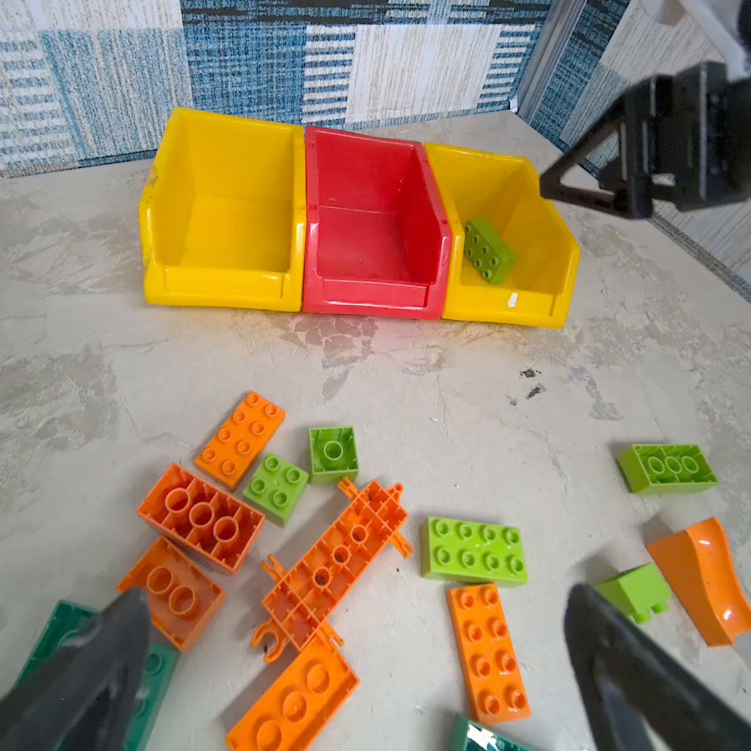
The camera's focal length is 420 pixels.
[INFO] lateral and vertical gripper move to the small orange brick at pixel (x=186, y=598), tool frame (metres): left: 0.090, then down: 0.122
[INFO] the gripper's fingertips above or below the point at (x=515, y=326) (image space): below
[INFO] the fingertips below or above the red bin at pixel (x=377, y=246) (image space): below
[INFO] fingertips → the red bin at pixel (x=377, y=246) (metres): 0.388
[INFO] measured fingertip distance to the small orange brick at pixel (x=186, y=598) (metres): 0.177
